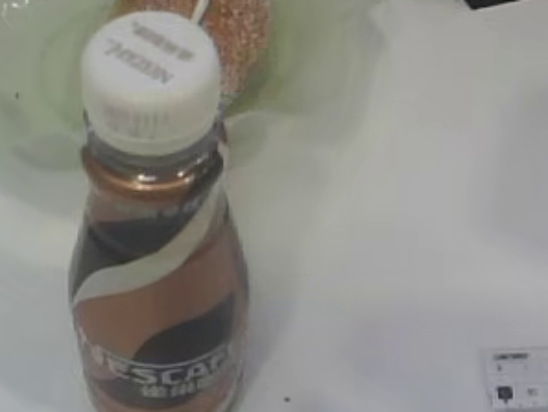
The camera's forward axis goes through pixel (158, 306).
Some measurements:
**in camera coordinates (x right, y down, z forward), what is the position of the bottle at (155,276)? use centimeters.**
(-0.1, -0.8, 24.6)

